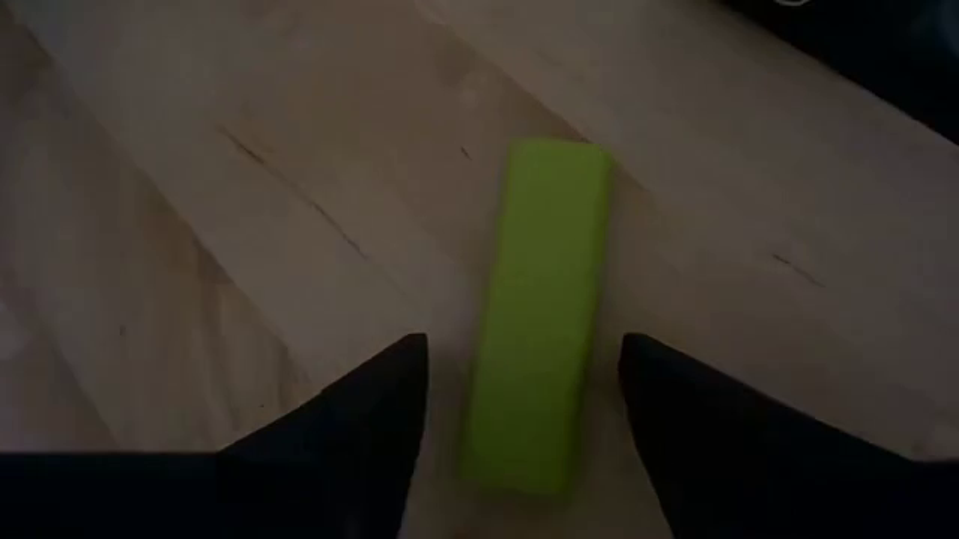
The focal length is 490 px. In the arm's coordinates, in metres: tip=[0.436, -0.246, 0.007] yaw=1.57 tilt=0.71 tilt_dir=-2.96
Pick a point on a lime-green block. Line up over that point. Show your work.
Lime-green block: at (520, 443)
Spot straight below the gripper: (527, 358)
Error right in the picture ~ -0.002 m
Error up in the picture ~ -0.018 m
Picture right, in the arm's axes = (cos(yaw), sin(yaw)) = (cos(1.57), sin(1.57)) = (0.001, 1.000)
Picture up, in the arm's axes = (-sin(yaw), cos(yaw)) = (-1.000, 0.001)
Move = error right * picture right + error up * picture up = -0.002 * (0.001, 1.000) + (-0.018) * (-1.000, 0.001) = (0.018, -0.002) m
Goal = tip + move = (0.436, -0.246) + (0.018, -0.002) = (0.454, -0.248) m
Distance to move = sqrt(0.018**2 + (-0.002)**2) = 0.018 m
Lined up before moving (within 0.02 m)? 0.018 < 0.02, so yes
